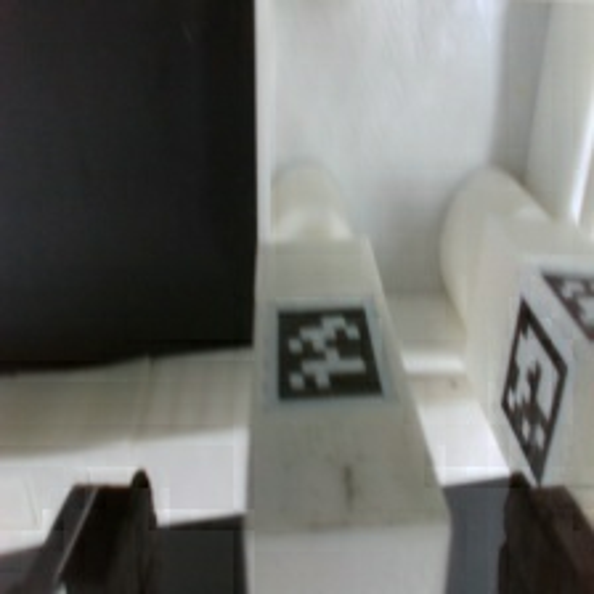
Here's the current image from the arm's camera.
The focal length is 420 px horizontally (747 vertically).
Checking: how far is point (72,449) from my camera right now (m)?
About 0.142 m from the camera.
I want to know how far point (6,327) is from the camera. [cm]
Point (6,327) sits about 15.6 cm away.
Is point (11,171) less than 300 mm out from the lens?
yes
